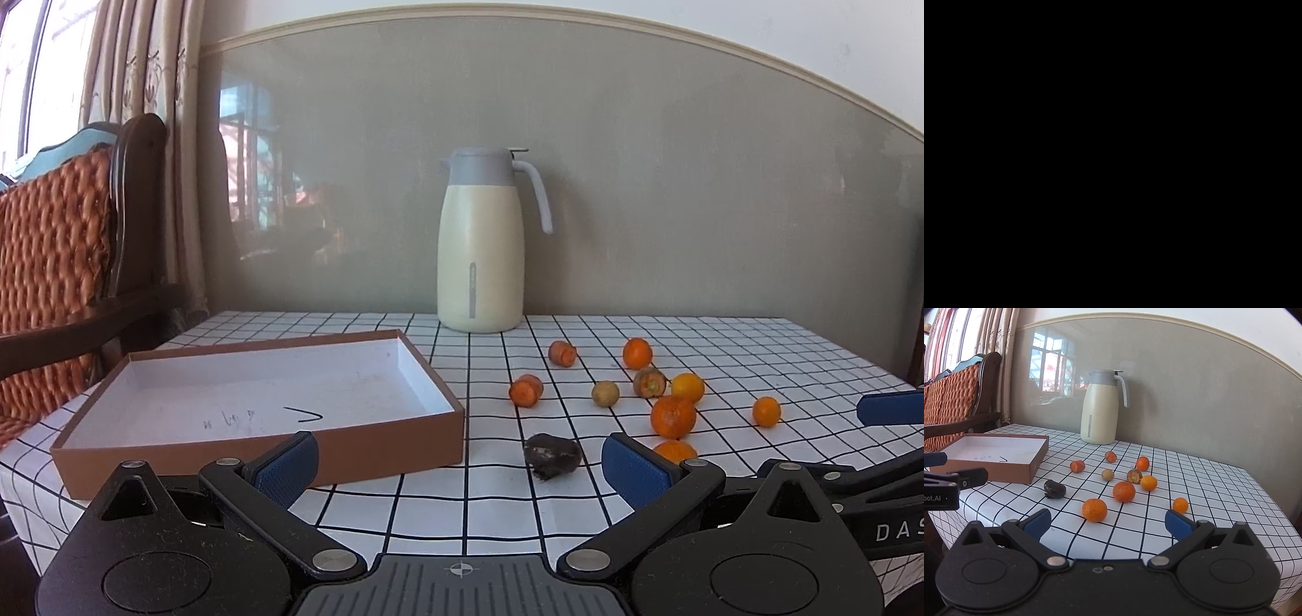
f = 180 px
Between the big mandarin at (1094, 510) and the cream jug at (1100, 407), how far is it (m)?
0.421 m
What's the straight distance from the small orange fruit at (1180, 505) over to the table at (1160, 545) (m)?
0.099 m
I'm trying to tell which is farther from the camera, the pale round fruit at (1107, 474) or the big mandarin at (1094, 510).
the pale round fruit
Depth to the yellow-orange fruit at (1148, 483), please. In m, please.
0.374 m
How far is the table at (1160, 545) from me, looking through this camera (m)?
0.242 m
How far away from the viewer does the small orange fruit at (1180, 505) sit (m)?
0.308 m
